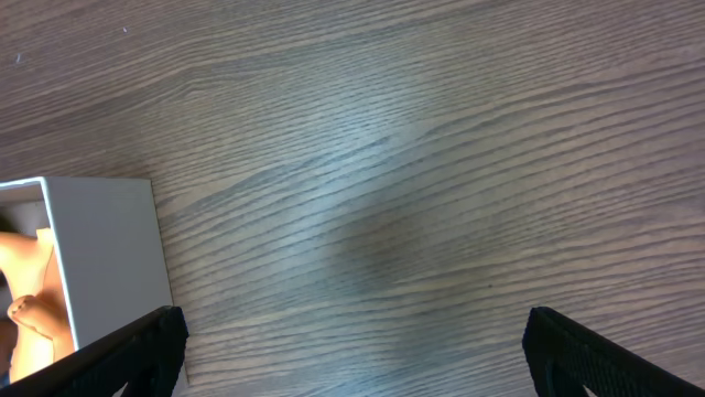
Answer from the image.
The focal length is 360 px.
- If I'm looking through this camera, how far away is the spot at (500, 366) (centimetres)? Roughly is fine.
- ~30 centimetres.
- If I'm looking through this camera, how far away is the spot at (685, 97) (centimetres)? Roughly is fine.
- ~29 centimetres.
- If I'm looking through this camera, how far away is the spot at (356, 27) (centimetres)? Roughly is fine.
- ~30 centimetres.
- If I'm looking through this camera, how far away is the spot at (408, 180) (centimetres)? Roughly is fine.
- ~30 centimetres.
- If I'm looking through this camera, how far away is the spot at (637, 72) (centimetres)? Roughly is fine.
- ~29 centimetres.
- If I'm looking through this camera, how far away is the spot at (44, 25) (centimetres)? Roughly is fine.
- ~31 centimetres.
